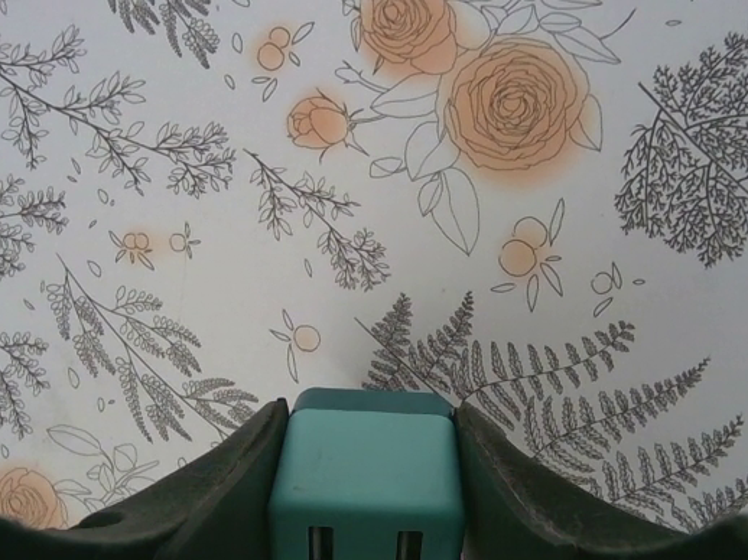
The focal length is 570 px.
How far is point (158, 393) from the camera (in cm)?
18.3
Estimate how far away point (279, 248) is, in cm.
17.6
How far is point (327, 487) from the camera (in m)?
0.11
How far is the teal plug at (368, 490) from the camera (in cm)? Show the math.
Real span ≈ 3.7 cm
Opposite edges: (274, 486), (460, 495)
Apparent span = sqrt((460 - 274)^2 + (495 - 486)^2) = 186 px
Distance from the camera = focal length * real span / apparent span = 570 * 3.7 / 186 = 11.3 cm
